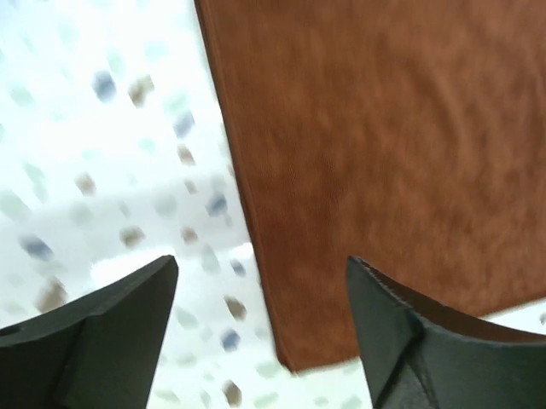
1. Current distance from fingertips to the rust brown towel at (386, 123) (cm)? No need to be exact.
Around 15 centimetres.
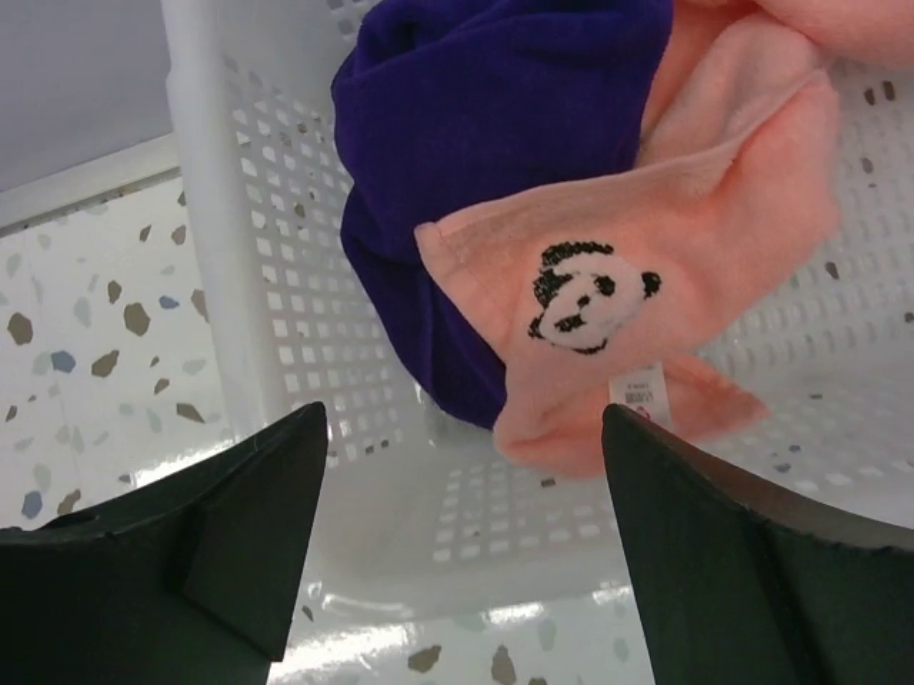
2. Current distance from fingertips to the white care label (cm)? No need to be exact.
Around 12 centimetres.
